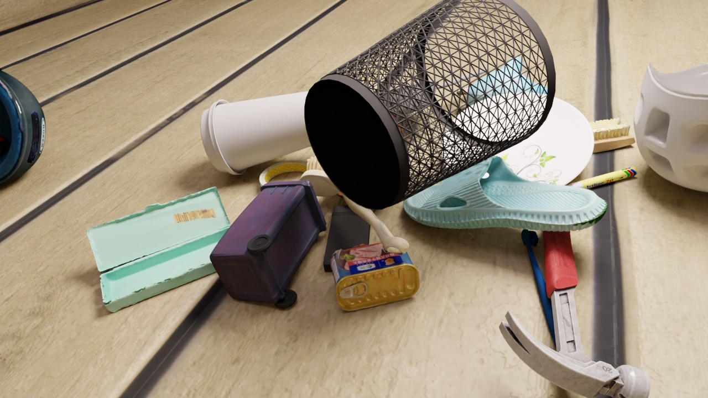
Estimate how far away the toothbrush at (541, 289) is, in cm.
59.3
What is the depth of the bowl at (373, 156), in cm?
79.4
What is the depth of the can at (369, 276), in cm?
61.0
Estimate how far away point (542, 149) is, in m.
0.800
